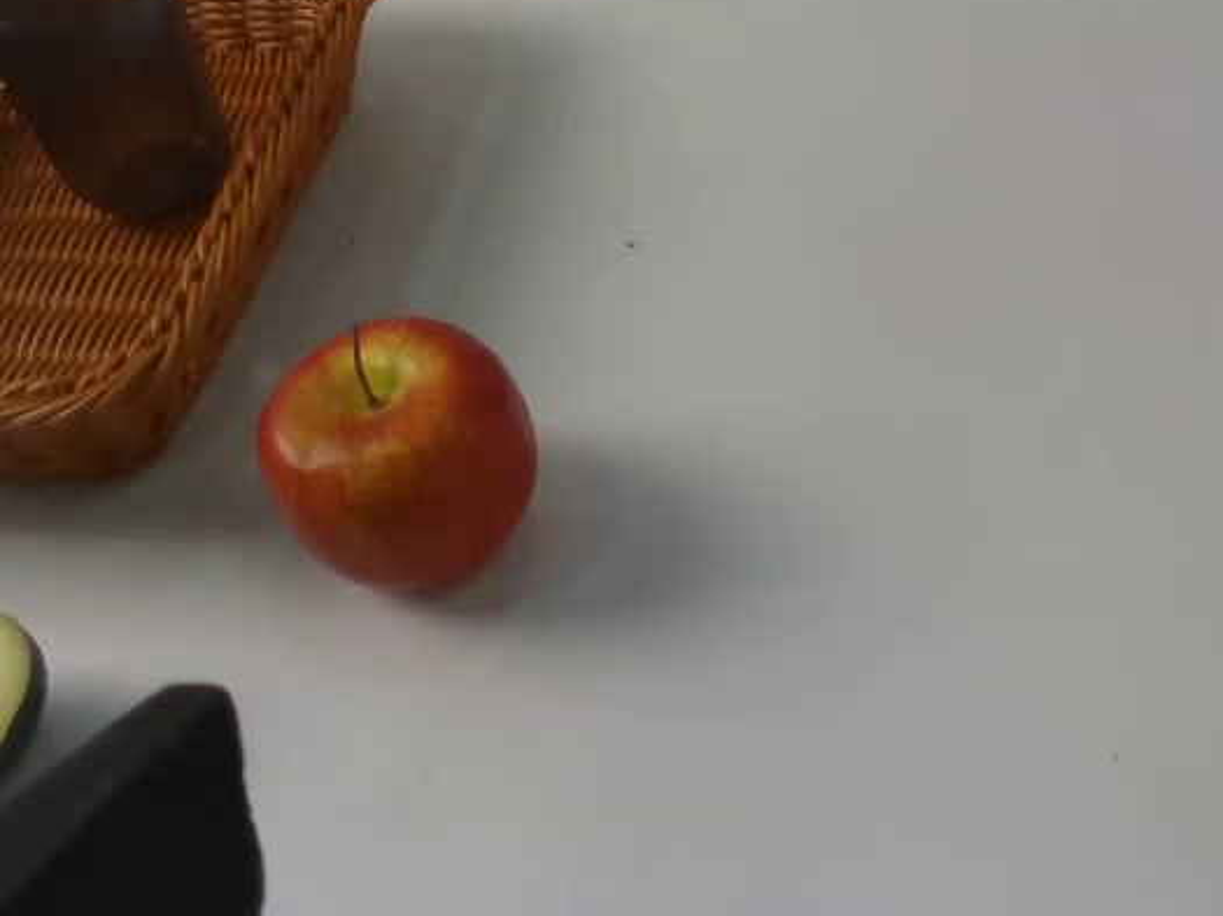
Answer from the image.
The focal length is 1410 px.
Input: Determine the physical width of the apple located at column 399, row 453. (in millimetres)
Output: About 79mm across.
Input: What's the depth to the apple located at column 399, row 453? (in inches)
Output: It's roughly 16.2in from the lens.
